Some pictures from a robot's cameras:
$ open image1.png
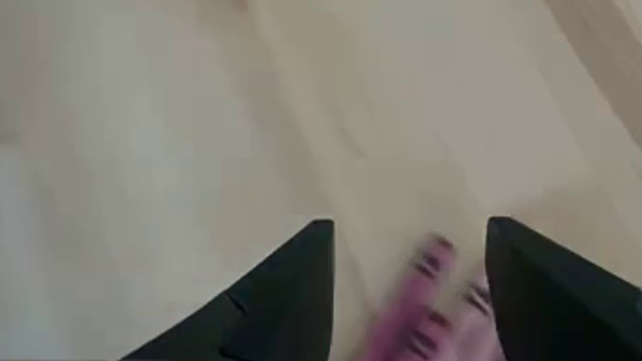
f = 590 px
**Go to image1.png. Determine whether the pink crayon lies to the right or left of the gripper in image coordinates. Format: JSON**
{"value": "right"}

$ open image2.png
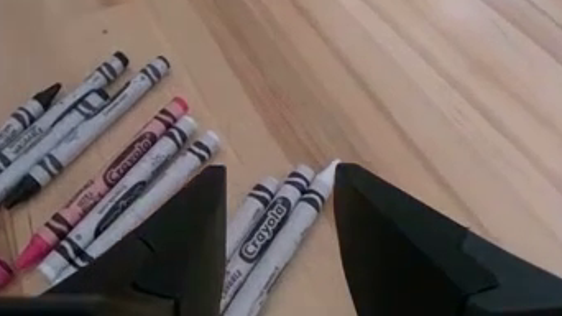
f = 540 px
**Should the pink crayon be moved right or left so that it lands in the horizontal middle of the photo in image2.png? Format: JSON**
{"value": "right"}

